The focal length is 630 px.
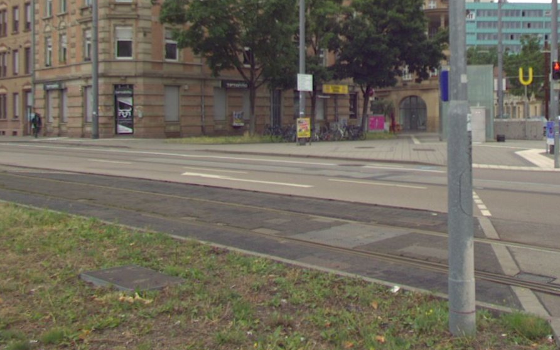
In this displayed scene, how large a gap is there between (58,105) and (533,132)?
106 ft

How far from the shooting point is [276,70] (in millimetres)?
37313

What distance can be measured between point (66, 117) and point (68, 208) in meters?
36.3

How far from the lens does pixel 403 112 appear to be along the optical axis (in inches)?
2762

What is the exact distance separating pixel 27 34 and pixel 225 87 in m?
16.0

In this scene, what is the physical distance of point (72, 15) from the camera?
43.4 meters

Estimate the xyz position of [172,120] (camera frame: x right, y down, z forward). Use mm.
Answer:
(-7051, -3568, 43014)

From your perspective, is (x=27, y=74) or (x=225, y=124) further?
(x=27, y=74)

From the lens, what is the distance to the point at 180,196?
1191cm

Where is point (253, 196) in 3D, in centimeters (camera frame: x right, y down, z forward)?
(-44, 37, 1154)

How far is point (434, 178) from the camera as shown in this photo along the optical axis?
569 inches

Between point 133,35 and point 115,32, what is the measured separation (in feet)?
3.84

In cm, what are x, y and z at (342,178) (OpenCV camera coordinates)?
(154, 7, 1520)

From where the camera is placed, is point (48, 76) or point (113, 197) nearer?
point (113, 197)

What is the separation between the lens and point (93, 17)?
39971 millimetres

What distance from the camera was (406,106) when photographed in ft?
230

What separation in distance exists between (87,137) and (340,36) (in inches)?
751

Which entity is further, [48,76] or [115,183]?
[48,76]

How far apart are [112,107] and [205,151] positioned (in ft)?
48.7

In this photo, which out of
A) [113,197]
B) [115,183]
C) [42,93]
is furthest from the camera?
[42,93]

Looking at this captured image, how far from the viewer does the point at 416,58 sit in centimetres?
4644

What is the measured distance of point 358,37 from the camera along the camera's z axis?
41.5 meters

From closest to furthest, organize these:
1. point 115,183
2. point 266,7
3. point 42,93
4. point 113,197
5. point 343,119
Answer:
point 113,197 < point 115,183 < point 266,7 < point 42,93 < point 343,119
